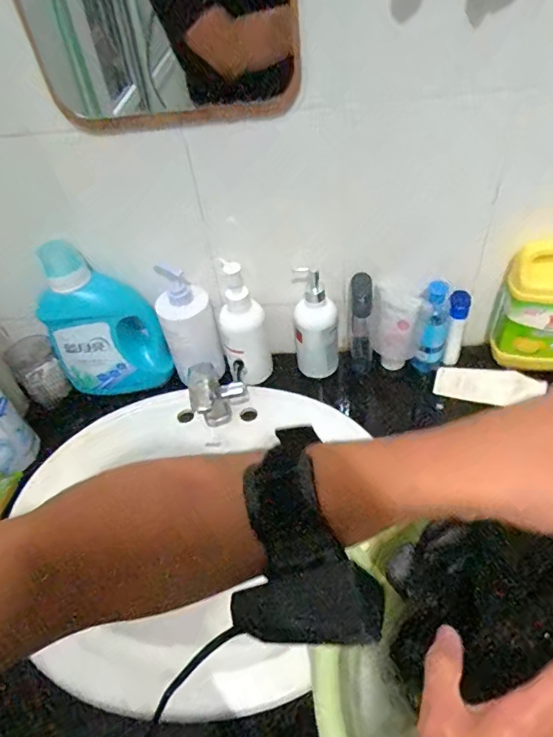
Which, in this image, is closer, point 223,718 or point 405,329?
point 223,718

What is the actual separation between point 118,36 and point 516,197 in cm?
129.5

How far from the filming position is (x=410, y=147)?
2.078ft

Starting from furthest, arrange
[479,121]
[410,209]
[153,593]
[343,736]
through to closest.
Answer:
1. [410,209]
2. [479,121]
3. [343,736]
4. [153,593]

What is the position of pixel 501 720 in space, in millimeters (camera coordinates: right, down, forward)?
(126, 196, 281)

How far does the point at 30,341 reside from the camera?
851 millimetres

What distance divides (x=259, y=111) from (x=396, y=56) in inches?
6.37

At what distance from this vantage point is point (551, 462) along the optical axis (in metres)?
0.208

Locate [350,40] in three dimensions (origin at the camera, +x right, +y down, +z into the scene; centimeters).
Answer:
(7.8, -34.7, 53.3)

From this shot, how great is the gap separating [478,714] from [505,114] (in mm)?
613

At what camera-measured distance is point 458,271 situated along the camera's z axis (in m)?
0.751

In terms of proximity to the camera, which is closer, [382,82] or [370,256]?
[382,82]

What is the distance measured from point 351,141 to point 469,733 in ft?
1.972

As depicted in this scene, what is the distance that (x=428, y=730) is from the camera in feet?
0.943

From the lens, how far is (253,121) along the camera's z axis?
606 millimetres

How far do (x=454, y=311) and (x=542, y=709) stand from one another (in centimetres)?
56.4

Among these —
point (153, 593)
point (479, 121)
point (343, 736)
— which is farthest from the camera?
point (479, 121)

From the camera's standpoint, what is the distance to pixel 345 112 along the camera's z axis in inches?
23.67

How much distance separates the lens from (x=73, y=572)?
0.274m

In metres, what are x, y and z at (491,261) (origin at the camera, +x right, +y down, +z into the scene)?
(0.314, -0.156, 0.734)

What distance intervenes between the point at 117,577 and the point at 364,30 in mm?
560

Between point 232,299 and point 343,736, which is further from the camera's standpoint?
point 232,299

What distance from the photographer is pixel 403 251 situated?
28.79 inches
